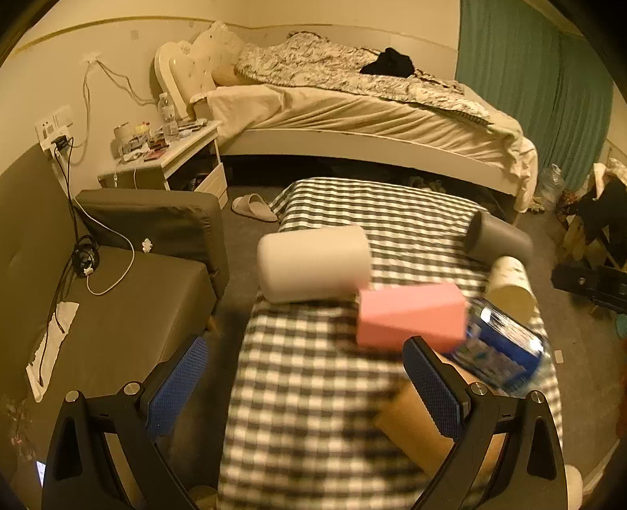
<question>Estimate the real-world distance between the dark sofa located at <115, 306> and the nightstand located at <167, 160>.</question>
<answer>Around 19.3 inches.</answer>
<question>Estimate the real-world distance between pixel <426, 149> and pixel <158, 336>.</question>
<answer>Around 49.6 inches.</answer>
<question>Estimate the real-world distance between the white cup located at <313, 263> and the bed located at <353, 112>.</question>
<answer>Around 40.3 inches.</answer>
<question>Estimate the real-world distance between the pink box located at <409, 318> and the grey cup located at <496, 239>.</question>
<answer>Around 7.6 inches.</answer>
<question>Estimate the real-world distance between the blue-labelled bottle located at <500, 354> and the brown paper cup located at <413, 426>.</question>
<answer>Around 4.2 inches.</answer>
<question>Estimate the real-world distance between pixel <276, 66> and the checked table located at <313, 394>.</question>
<answer>Around 59.0 inches.</answer>
<question>Need depth of pixel <377, 82> from the camera.</question>
<answer>Around 37.3 inches.</answer>
